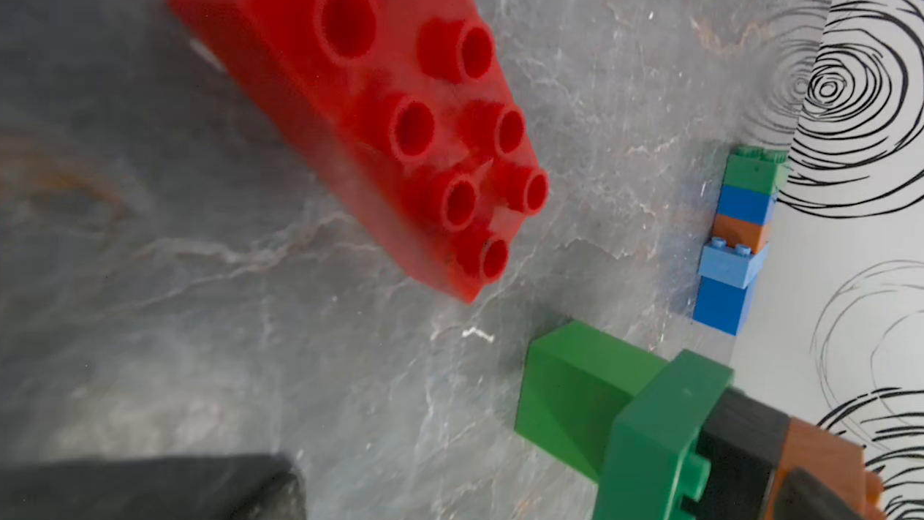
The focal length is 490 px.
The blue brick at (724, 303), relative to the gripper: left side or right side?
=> Right.
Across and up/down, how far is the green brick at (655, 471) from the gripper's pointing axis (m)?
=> 0.030 m right / 0.021 m down.
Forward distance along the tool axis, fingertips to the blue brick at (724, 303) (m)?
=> 0.221 m.
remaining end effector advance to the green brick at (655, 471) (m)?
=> 0.020 m.
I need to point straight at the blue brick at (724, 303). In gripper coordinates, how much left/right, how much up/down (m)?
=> 0.133 m right / 0.123 m down.
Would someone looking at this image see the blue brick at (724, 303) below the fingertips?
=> No.
